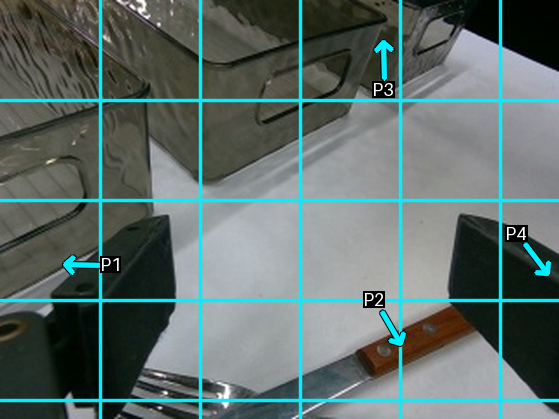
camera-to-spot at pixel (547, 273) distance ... 70 millimetres
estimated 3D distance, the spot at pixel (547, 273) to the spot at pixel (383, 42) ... 281 millimetres
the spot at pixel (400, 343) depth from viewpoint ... 166 millimetres
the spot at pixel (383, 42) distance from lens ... 306 millimetres
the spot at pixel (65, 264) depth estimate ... 170 millimetres
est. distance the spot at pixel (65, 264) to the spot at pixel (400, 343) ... 154 millimetres
